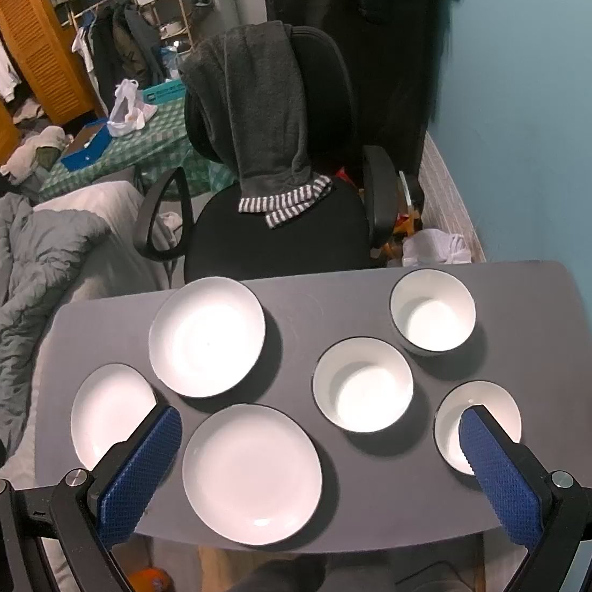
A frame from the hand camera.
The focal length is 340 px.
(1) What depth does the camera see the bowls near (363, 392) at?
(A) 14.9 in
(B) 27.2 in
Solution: A
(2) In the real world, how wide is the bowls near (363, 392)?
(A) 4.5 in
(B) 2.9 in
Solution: A
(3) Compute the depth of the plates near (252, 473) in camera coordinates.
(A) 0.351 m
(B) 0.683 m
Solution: A
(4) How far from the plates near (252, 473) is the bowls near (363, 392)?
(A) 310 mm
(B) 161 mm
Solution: B
